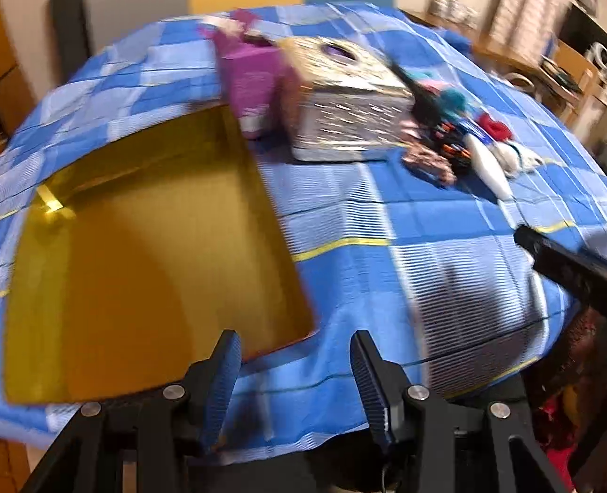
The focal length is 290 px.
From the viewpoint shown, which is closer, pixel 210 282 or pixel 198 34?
pixel 210 282

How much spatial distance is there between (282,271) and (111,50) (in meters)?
0.868

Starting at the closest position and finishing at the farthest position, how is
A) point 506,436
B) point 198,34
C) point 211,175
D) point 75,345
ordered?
point 506,436, point 75,345, point 211,175, point 198,34

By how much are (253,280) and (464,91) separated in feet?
1.996

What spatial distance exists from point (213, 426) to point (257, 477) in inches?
6.93

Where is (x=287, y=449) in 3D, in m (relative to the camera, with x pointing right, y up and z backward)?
(-0.011, -0.154, -0.181)

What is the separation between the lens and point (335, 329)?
0.708ft

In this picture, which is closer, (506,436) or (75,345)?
(506,436)

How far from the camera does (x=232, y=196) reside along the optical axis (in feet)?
0.965

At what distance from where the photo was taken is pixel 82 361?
19.6cm

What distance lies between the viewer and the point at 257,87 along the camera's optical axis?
292mm

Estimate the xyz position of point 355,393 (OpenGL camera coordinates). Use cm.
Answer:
(4.1, -11.3, -20.1)

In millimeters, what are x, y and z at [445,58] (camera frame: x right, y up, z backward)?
(356, 472, -545)

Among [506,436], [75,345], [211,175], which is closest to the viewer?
[506,436]

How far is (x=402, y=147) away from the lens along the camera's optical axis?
1.174 feet

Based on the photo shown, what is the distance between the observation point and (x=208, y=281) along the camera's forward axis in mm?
241

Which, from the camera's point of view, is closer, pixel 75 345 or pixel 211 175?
pixel 75 345

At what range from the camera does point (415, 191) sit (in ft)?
1.014

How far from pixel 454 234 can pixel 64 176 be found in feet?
1.562

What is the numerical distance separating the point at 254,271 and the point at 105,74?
727 mm

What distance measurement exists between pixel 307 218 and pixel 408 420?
0.226m

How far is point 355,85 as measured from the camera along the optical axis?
247 millimetres

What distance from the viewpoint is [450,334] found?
0.725 feet
